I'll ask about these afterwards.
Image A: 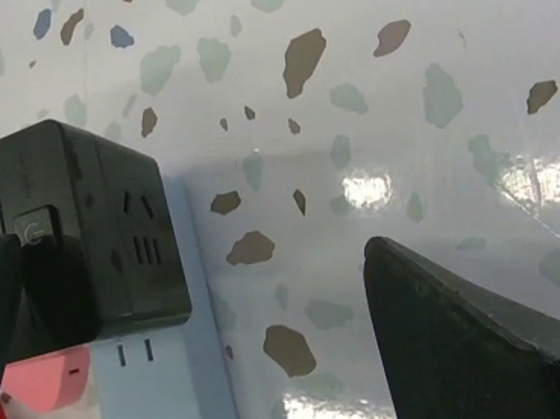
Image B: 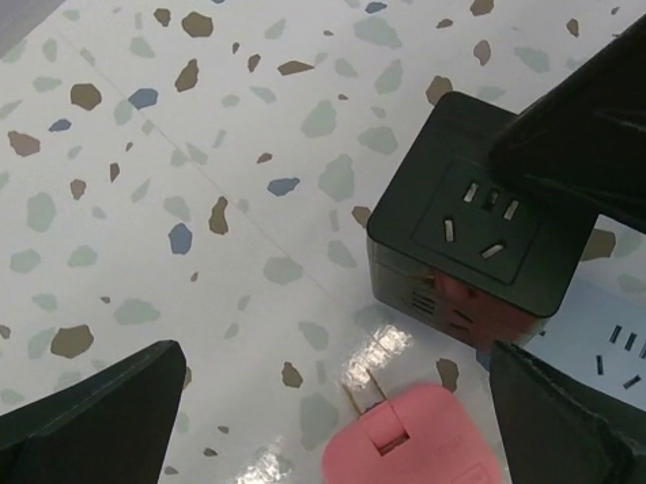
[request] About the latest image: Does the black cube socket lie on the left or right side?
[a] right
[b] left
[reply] [a]
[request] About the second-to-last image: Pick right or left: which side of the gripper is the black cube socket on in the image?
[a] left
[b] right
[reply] [a]
